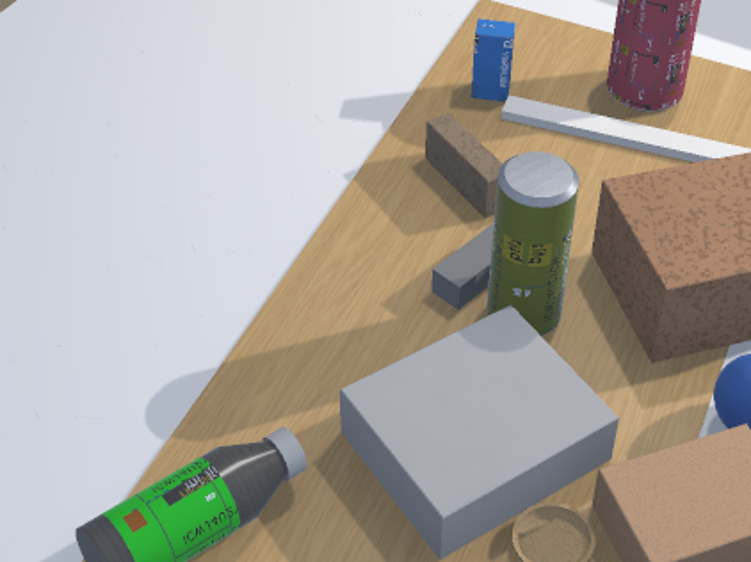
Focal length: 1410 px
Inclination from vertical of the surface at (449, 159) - 1 degree
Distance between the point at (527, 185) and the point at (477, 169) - 15.5 centimeters
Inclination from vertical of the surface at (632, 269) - 0 degrees
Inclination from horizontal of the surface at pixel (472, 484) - 0 degrees
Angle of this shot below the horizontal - 46 degrees
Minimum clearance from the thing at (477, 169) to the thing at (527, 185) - 7.3 centimeters
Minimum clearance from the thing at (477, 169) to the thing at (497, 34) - 6.9 centimeters
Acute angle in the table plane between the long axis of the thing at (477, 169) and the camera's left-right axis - 58 degrees
